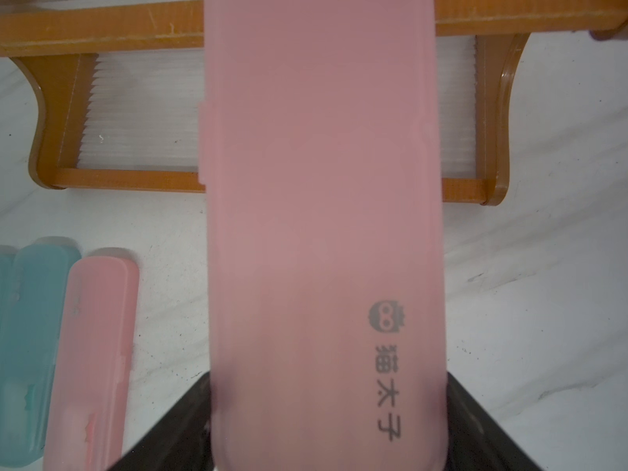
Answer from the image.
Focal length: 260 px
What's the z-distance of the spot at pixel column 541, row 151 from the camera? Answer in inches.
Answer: 9.7in
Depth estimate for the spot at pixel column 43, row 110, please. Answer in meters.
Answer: 0.313m
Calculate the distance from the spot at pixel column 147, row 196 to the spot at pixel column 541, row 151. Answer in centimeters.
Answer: 42.3cm
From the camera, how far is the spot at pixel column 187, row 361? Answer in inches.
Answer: 11.1in
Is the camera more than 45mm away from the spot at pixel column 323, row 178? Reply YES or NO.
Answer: YES
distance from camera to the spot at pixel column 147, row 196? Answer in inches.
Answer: 12.5in
